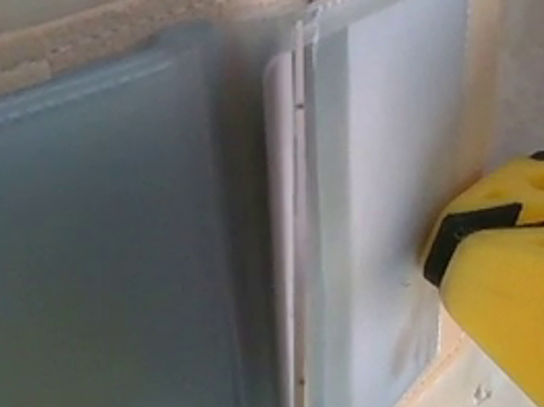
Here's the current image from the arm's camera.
**Question:** From where this photo was taken, how far away is pixel (360, 362)? Tell me briefly.
**Answer:** 157 millimeters or so.

**Question:** From where this photo was taken, how far away is pixel (118, 354)? Tell me briefly.
**Answer:** 110 millimeters or so.

**Question:** From where this photo was taken, how far away is pixel (79, 69)? Tell me briefly.
**Answer:** 95 millimeters or so.

**Question:** From where this photo was taken, how far away is pixel (298, 265)? Tell me briefly.
**Answer:** 130 millimeters or so.

